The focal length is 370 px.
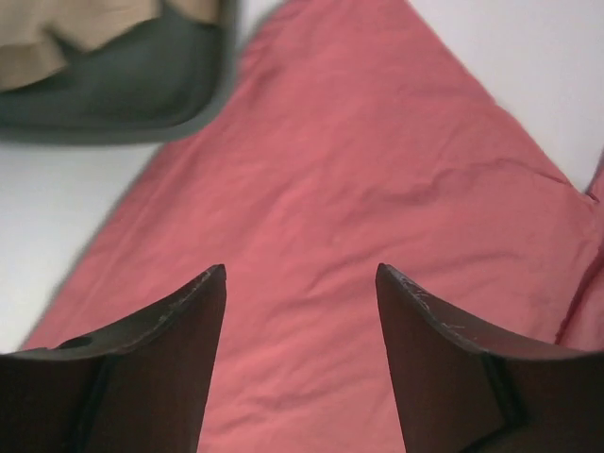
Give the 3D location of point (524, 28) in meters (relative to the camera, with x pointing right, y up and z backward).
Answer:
(0.243, 0.219, -0.388)

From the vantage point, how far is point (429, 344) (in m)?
0.087

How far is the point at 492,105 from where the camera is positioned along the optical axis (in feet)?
1.238

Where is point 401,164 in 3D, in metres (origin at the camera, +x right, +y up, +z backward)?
(0.096, 0.063, -0.350)

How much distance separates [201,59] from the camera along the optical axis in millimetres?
279

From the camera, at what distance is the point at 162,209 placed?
284 millimetres

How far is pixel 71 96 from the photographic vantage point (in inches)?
10.35

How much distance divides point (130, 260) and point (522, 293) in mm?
396

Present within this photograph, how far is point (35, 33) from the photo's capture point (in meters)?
0.243

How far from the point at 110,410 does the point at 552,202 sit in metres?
0.473

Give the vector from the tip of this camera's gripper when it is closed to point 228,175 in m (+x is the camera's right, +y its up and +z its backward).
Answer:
(-0.058, 0.063, -0.149)

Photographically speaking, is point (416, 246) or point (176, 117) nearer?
point (176, 117)

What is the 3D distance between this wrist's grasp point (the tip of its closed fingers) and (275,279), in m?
0.167

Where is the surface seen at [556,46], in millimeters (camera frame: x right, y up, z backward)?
(289, 208, -404)

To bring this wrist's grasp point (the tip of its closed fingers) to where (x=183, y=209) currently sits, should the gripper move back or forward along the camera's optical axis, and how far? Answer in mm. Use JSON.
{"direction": "forward", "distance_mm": 139}

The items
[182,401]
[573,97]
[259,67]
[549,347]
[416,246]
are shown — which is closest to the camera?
[549,347]

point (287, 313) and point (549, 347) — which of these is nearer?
point (549, 347)

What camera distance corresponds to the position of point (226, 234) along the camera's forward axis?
0.301 metres

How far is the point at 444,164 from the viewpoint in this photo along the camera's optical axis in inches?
14.34

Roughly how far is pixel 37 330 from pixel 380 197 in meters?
0.299

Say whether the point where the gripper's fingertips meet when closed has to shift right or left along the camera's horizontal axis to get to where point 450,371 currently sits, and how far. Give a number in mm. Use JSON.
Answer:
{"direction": "right", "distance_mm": 33}

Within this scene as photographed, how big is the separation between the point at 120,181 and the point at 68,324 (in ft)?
0.373

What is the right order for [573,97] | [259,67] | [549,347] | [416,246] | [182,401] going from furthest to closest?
[573,97] > [416,246] > [259,67] > [182,401] > [549,347]

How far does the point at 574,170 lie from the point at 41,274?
548 mm

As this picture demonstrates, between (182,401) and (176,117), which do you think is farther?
(176,117)

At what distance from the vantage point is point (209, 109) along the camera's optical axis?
250 millimetres

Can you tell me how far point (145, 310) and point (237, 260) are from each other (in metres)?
0.208
